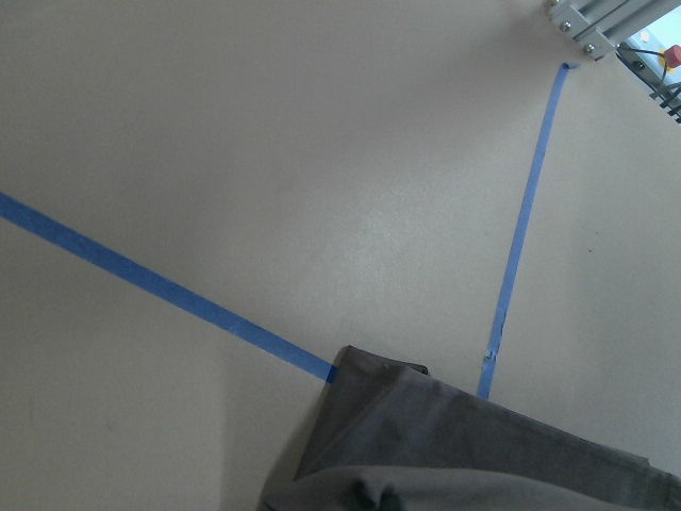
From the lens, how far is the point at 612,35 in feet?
1.448

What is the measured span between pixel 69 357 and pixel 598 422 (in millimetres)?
357

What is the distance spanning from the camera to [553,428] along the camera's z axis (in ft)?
1.141

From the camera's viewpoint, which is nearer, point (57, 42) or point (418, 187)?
point (57, 42)

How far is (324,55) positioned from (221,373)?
215mm

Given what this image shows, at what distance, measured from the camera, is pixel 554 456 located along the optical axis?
34.2 centimetres

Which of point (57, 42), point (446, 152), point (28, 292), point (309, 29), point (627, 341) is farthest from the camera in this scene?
point (627, 341)

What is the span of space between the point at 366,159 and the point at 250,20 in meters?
0.113

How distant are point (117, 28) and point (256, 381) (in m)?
0.207

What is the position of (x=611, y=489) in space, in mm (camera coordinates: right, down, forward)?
(197, 168, 359)

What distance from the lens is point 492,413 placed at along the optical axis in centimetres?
32.5

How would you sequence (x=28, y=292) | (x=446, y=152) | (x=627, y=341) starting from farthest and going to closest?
(x=627, y=341)
(x=446, y=152)
(x=28, y=292)

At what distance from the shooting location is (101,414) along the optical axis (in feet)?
0.743

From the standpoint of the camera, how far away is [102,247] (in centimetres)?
24.3

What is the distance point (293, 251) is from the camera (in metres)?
0.289

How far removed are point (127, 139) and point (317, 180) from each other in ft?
0.359

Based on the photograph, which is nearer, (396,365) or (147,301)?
(147,301)

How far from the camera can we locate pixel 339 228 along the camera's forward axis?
12.08 inches

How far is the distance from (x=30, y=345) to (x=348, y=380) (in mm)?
160

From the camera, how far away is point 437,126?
36.5 centimetres

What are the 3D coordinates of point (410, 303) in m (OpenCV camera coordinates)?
(0.044, 0.029, 0.318)

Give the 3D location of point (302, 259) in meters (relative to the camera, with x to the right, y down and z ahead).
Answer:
(-0.022, 0.000, 0.290)

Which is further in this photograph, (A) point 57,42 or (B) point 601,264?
(B) point 601,264
